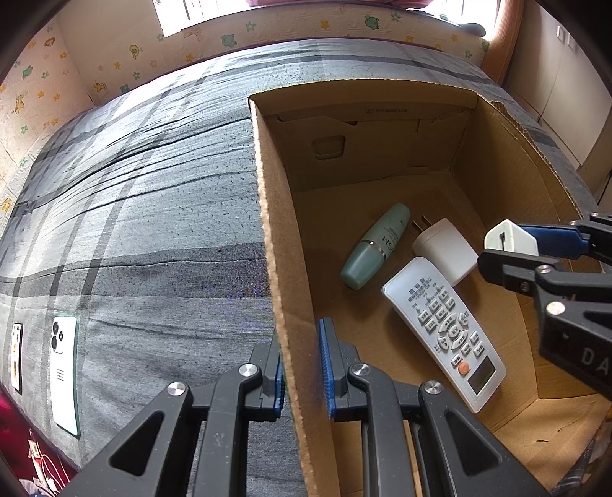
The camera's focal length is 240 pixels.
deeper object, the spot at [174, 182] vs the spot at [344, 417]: spot at [174, 182]
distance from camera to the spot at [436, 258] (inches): 6.4
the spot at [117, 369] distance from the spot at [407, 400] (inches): 9.9
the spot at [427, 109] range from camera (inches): 6.1
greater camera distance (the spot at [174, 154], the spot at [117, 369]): spot at [174, 154]
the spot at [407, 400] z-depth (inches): 2.6
